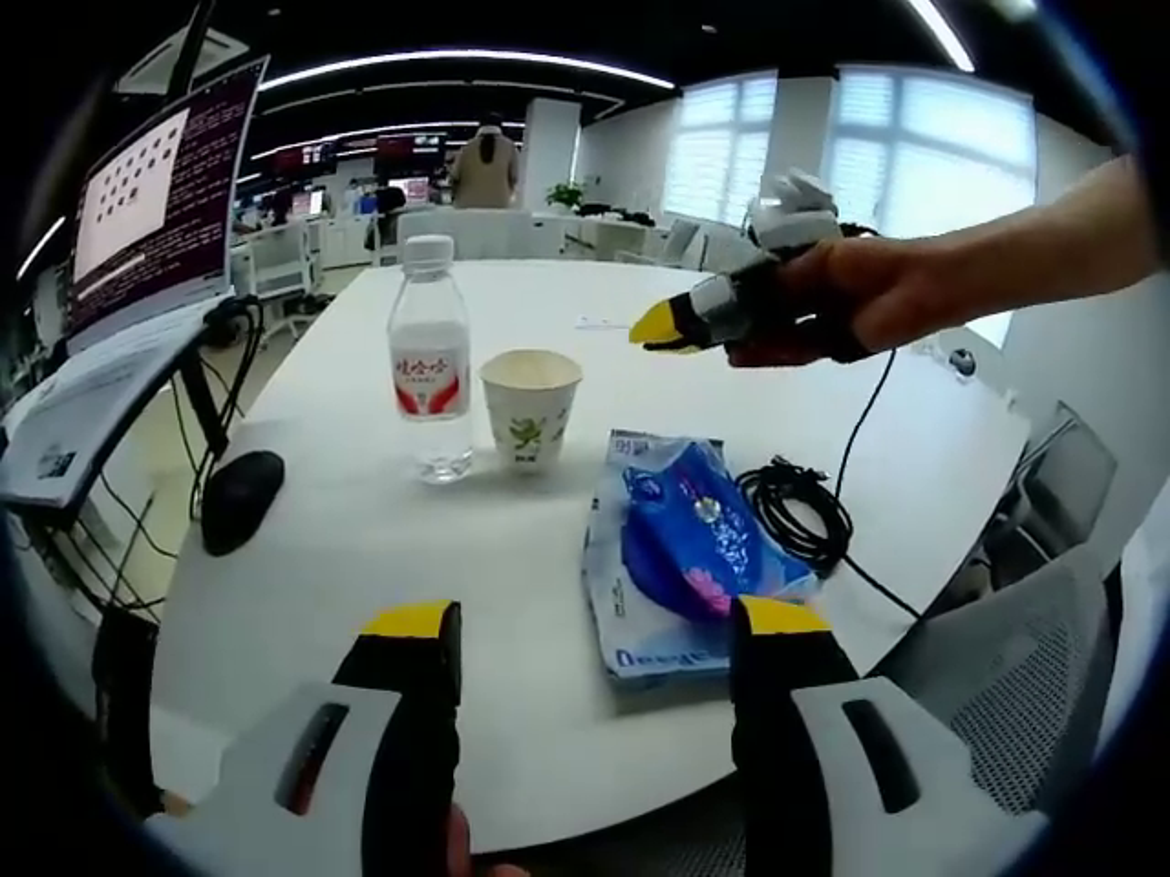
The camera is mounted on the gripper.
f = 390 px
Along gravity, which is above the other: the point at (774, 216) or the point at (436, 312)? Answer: The point at (774, 216).
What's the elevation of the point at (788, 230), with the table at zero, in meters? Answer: 0.208 m.
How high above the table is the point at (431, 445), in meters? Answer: 0.038 m.
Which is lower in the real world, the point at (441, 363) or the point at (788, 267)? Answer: The point at (441, 363).
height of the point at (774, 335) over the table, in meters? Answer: 0.132 m.
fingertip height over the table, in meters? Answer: 0.088 m.
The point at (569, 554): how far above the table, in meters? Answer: 0.000 m.
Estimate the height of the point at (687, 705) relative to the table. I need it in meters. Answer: 0.000 m.
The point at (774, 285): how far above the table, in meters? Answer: 0.168 m.
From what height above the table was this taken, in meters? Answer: 0.200 m.
